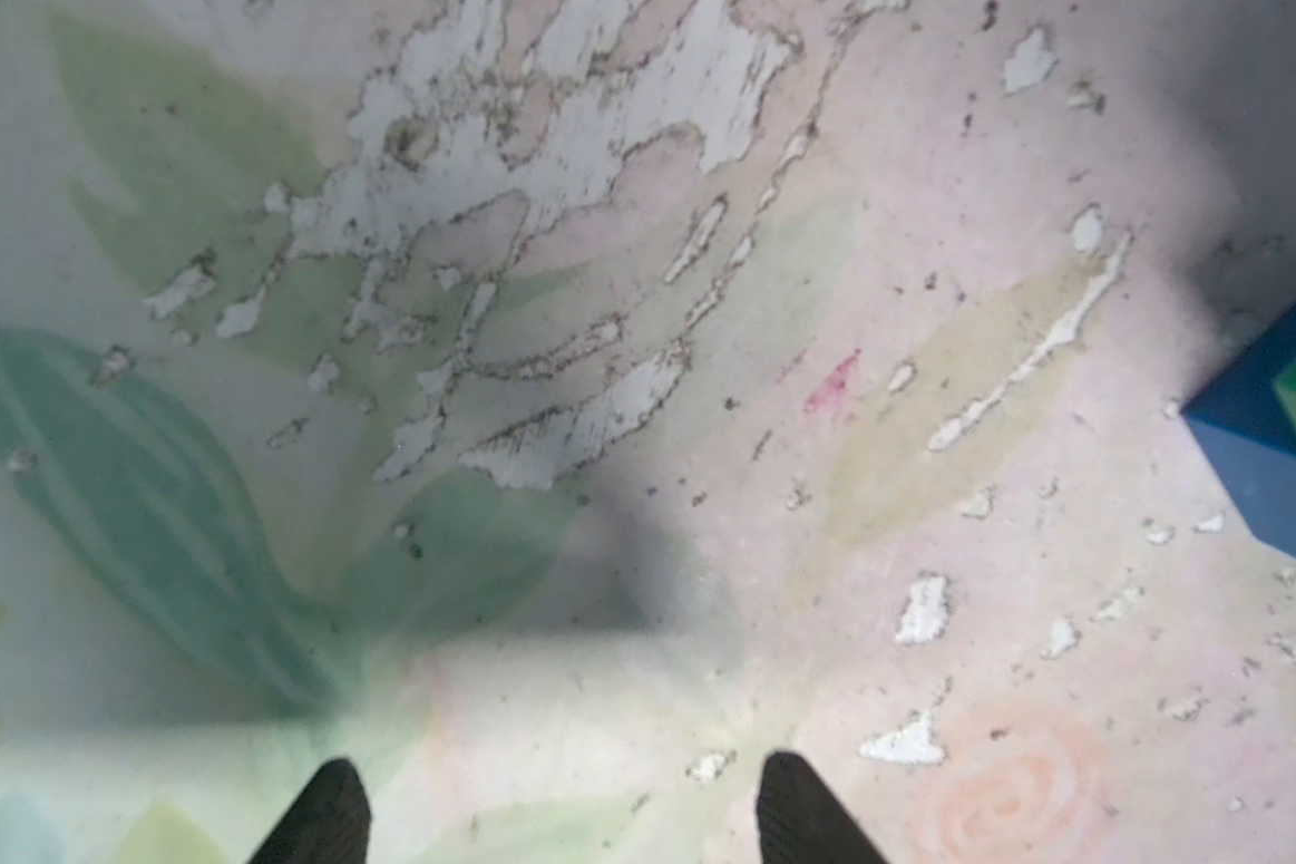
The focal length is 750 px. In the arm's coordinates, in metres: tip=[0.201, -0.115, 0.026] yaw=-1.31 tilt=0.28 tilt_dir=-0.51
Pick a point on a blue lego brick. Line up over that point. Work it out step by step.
Blue lego brick: at (1256, 453)
Going straight down, the gripper lands at: (541, 680)
Error right in the picture ~ 0.106 m
Error up in the picture ~ 0.029 m
Picture right, in the arm's axes = (cos(yaw), sin(yaw)) = (cos(-1.31), sin(-1.31)) = (0.258, -0.966)
Picture up, in the arm's axes = (-sin(yaw), cos(yaw)) = (0.966, 0.258)
Move = error right * picture right + error up * picture up = 0.106 * (0.258, -0.966) + 0.029 * (0.966, 0.258) = (0.055, -0.095) m
Target = tip + move = (0.201, -0.115) + (0.055, -0.095) = (0.256, -0.210) m
Length of the move = sqrt(0.055**2 + (-0.095)**2) = 0.110 m
Lined up before moving (within 0.02 m)? 0.110 >= 0.02, so no
